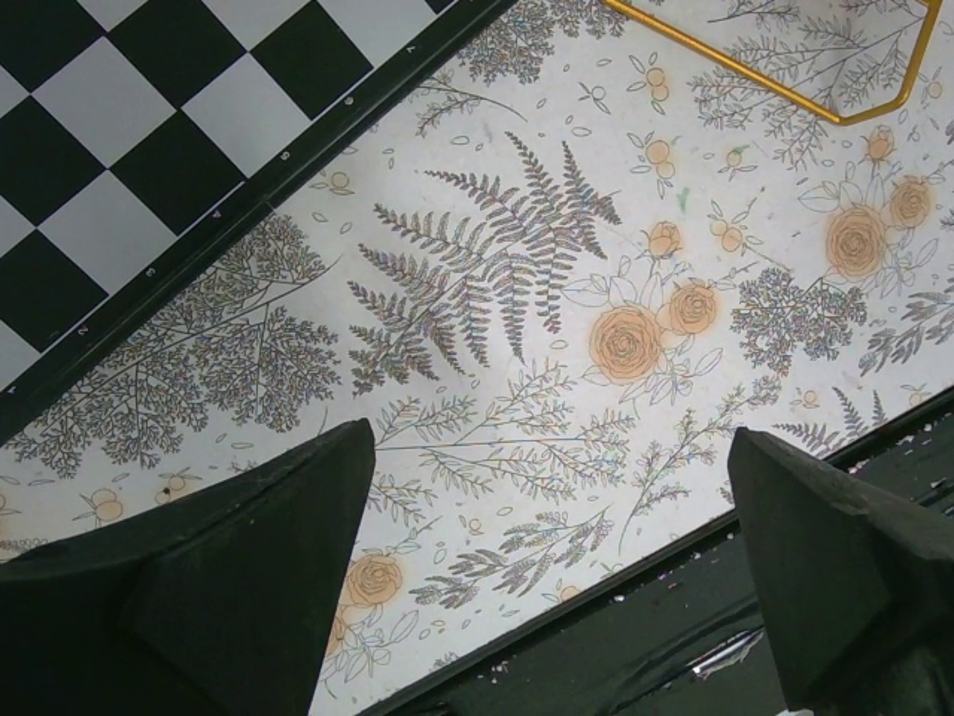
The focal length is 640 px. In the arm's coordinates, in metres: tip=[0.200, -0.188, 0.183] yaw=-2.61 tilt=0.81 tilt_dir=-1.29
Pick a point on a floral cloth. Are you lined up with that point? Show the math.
Floral cloth: pixel (610, 264)
Where the gripper would land if lowered straight down: (466, 370)
Gap right in the picture ≈ 0.073 m
Gap up in the picture ≈ 0.052 m
Picture right, in the arm's axes = (cos(yaw), sin(yaw)) = (cos(-2.61), sin(-2.61)) = (-0.862, -0.507)
Picture up, in the arm's axes = (-sin(yaw), cos(yaw)) = (0.507, -0.862)
Move = gap right * picture right + gap up * picture up = 0.073 * (-0.862, -0.507) + 0.052 * (0.507, -0.862) = (-0.037, -0.082) m
New position = tip + move = (0.200, -0.188) + (-0.037, -0.082) = (0.163, -0.270) m
Length of the move = sqrt((-0.037)^2 + (-0.082)^2) = 0.090 m
Lined up (within 0.02 m)? 0.090 >= 0.02, so no
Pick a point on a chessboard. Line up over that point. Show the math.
Chessboard: pixel (131, 118)
Where the gripper would land if lowered straight down: (466, 370)
Gap right in the picture ≈ -0.134 m
Gap up in the picture ≈ 0.106 m
Picture right, in the arm's axes = (cos(yaw), sin(yaw)) = (cos(-2.61), sin(-2.61)) = (-0.862, -0.507)
Picture up, in the arm's axes = (-sin(yaw), cos(yaw)) = (0.507, -0.862)
Move = gap right * picture right + gap up * picture up = -0.134 * (-0.862, -0.507) + 0.106 * (0.507, -0.862) = (0.169, -0.023) m
New position = tip + move = (0.200, -0.188) + (0.169, -0.023) = (0.369, -0.211) m
Length of the move = sqrt(0.169^2 + (-0.023)^2) = 0.171 m
Already lined up (within 0.02 m)? 0.171 >= 0.02, so no
